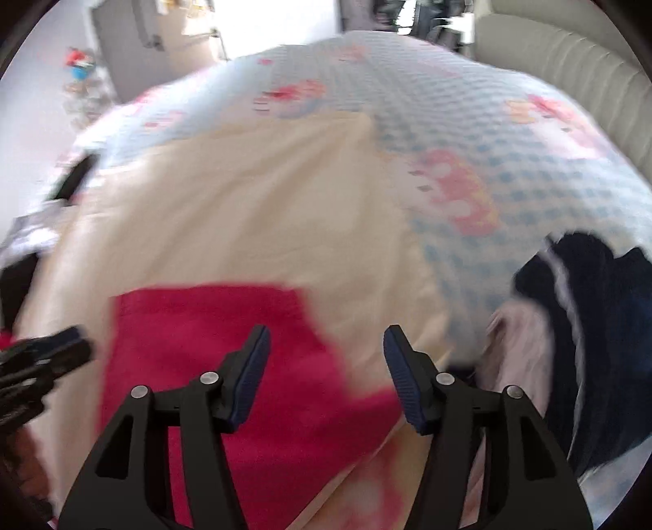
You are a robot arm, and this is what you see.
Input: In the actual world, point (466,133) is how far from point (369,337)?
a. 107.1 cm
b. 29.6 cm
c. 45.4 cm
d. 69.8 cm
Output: b
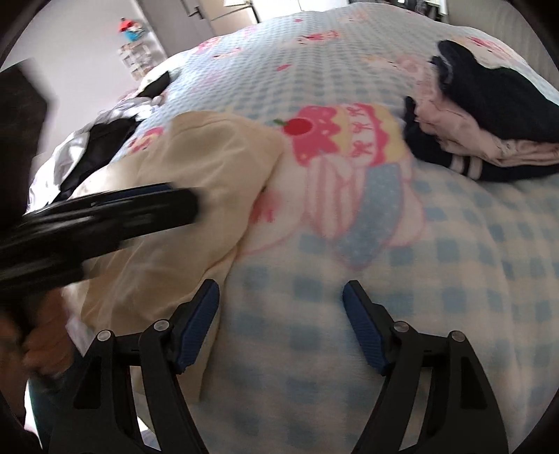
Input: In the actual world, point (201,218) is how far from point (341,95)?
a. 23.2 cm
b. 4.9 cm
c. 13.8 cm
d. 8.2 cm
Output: a
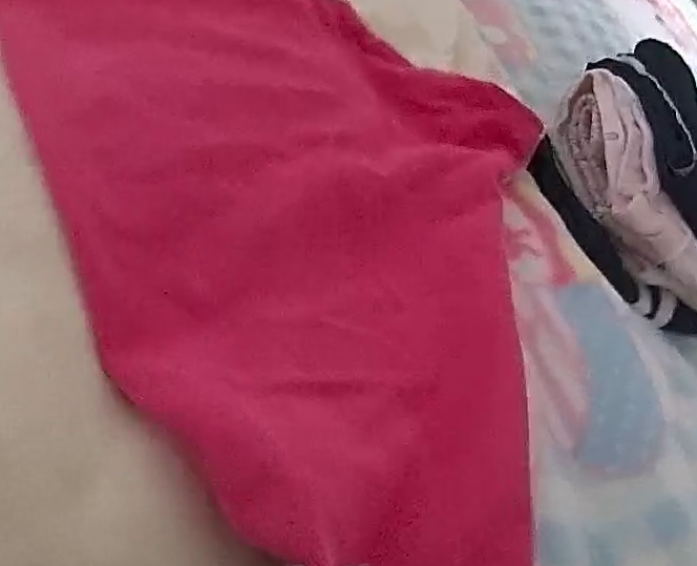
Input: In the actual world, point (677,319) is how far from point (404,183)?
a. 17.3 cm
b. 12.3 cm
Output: a
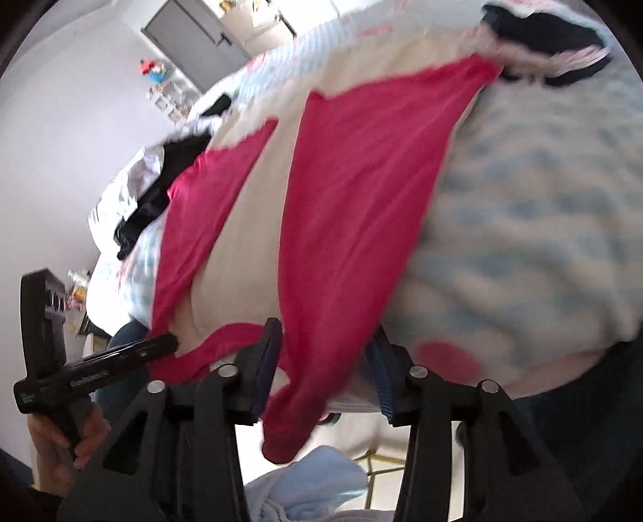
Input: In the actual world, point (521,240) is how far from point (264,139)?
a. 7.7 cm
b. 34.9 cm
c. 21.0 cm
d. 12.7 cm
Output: b
